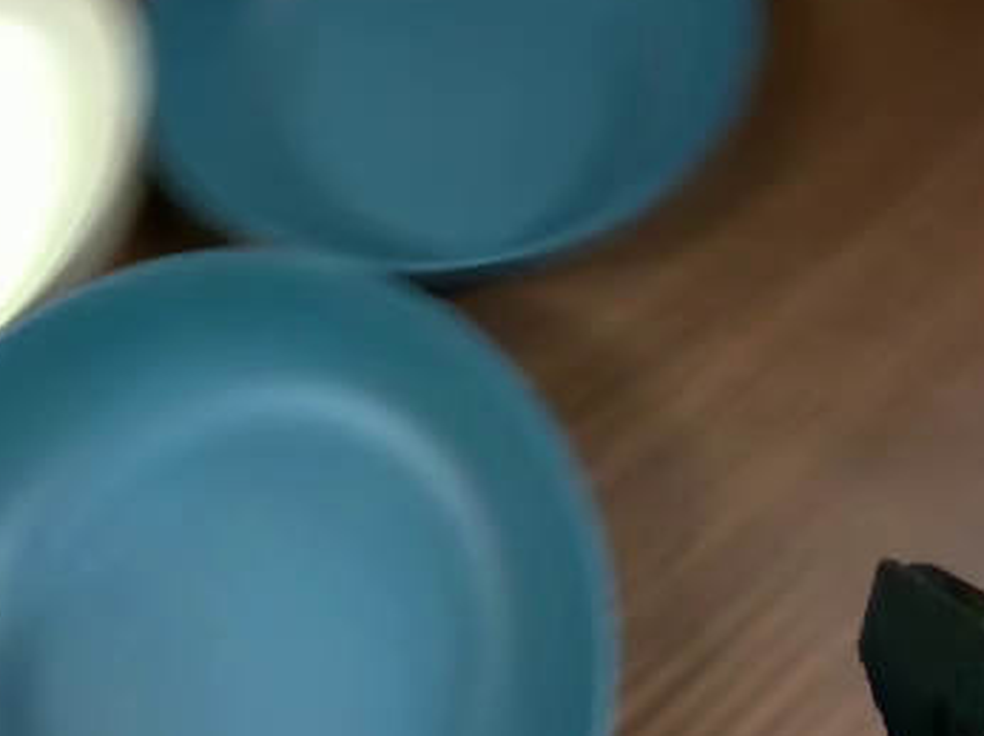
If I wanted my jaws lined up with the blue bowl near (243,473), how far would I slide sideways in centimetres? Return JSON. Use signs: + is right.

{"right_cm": -6.4}

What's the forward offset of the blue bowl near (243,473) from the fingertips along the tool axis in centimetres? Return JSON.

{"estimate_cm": 15.9}

